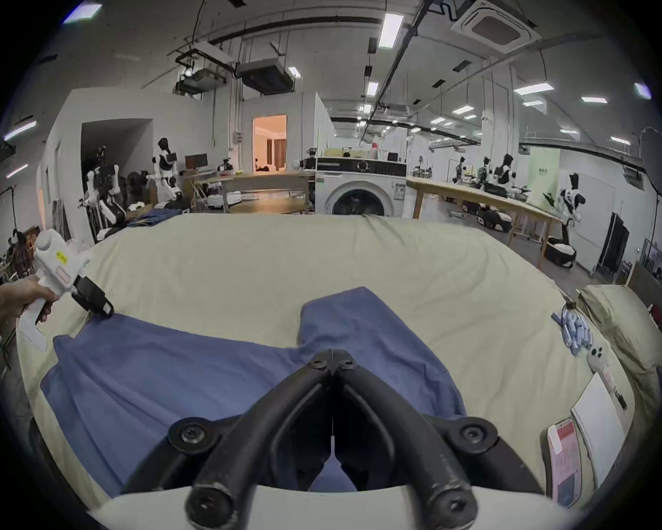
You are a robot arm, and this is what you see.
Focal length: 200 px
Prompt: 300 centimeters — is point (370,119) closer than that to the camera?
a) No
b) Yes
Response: a

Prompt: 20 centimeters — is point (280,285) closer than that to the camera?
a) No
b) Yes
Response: a

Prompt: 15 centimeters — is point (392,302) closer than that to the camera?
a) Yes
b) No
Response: b

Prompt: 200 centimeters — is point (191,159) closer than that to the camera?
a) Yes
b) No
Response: b

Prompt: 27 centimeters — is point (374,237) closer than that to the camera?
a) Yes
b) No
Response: b

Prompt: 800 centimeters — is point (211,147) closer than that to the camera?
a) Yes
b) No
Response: a

